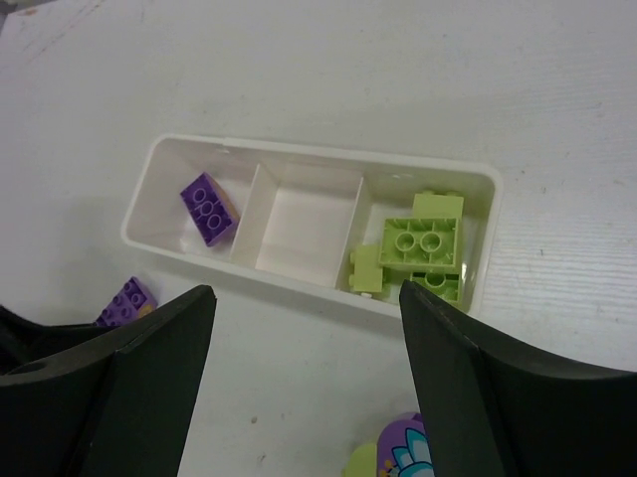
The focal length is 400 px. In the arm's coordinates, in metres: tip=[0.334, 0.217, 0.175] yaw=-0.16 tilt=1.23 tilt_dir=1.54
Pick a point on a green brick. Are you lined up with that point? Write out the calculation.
Green brick: at (416, 243)
Where the gripper would land if lowered straight down: (388, 331)
Offset right in the image ≈ 0.031 m
Offset up in the image ≈ 0.047 m
Image right, in the arm's axes = (cos(yaw), sin(yaw)) = (cos(-0.16), sin(-0.16)) = (0.987, -0.159)
Image up, in the arm's axes = (-sin(yaw), cos(yaw)) = (0.159, 0.987)
Move = offset right × image right + offset up × image up = 0.031 × (0.987, -0.159) + 0.047 × (0.159, 0.987) = (0.038, 0.041) m
Goal = tip + move = (0.334, 0.217) + (0.038, 0.041) = (0.372, 0.258) m
Length of the move = √(0.038² + 0.041²) = 0.056 m
Lined up (within 0.02 m)? 0.056 ≥ 0.02, so no
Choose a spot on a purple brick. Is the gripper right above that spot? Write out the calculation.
Purple brick: at (211, 209)
Where the gripper would land if lowered straight down: (388, 331)
Offset right in the image ≈ -0.145 m
Offset up in the image ≈ 0.112 m
Image right, in the arm's axes = (cos(yaw), sin(yaw)) = (cos(-0.16), sin(-0.16)) = (0.987, -0.159)
Image up, in the arm's axes = (-sin(yaw), cos(yaw)) = (0.159, 0.987)
Move = offset right × image right + offset up × image up = -0.145 × (0.987, -0.159) + 0.112 × (0.159, 0.987) = (-0.125, 0.134) m
Goal = tip + move = (0.334, 0.217) + (-0.125, 0.134) = (0.209, 0.351) m
Length of the move = √((-0.125)² + 0.134²) = 0.183 m
Lined up (within 0.02 m)? 0.183 ≥ 0.02, so no
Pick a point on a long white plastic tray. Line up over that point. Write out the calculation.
Long white plastic tray: at (311, 203)
Where the gripper would land if lowered straight down: (388, 331)
Offset right in the image ≈ -0.055 m
Offset up in the image ≈ 0.107 m
Image right, in the arm's axes = (cos(yaw), sin(yaw)) = (cos(-0.16), sin(-0.16)) = (0.987, -0.159)
Image up, in the arm's axes = (-sin(yaw), cos(yaw)) = (0.159, 0.987)
Move = offset right × image right + offset up × image up = -0.055 × (0.987, -0.159) + 0.107 × (0.159, 0.987) = (-0.037, 0.114) m
Goal = tip + move = (0.334, 0.217) + (-0.037, 0.114) = (0.297, 0.331) m
Length of the move = √((-0.037)² + 0.114²) = 0.120 m
Lined up before moving (within 0.02 m)? 0.120 ≥ 0.02, so no
